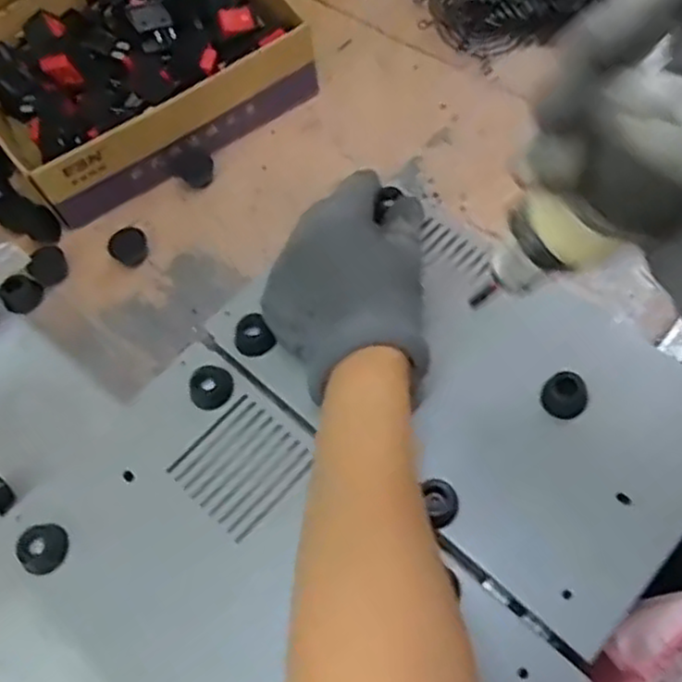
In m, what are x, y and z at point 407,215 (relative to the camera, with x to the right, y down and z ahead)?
(0.039, -0.074, 0.431)

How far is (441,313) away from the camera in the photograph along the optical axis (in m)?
0.441

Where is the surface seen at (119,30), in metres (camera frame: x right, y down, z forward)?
(-0.160, -0.225, 0.535)

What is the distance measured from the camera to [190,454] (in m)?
0.405

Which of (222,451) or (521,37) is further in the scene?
(521,37)

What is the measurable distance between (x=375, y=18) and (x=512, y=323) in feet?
0.919

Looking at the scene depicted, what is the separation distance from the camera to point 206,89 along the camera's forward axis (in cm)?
49.2

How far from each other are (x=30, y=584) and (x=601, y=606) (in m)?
0.312

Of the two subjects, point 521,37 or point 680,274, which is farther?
point 521,37

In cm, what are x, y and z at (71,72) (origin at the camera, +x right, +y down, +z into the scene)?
(-18.3, -18.2, 50.3)

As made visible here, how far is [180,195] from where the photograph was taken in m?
0.508

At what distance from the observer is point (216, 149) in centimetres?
50.9

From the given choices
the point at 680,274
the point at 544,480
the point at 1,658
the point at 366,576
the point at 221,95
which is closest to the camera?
the point at 680,274

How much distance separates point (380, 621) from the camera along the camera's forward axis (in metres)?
0.259

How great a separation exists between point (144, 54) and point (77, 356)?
230 mm

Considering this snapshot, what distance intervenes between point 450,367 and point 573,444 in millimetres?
85

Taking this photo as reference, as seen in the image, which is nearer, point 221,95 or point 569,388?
point 569,388

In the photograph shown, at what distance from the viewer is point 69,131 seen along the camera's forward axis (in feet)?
1.580

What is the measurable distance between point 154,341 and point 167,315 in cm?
2.0

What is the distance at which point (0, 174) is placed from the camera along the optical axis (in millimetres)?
506

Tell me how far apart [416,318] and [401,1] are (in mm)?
312

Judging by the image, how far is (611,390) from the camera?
41.3 cm

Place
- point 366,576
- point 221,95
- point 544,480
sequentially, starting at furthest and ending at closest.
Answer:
point 221,95
point 544,480
point 366,576
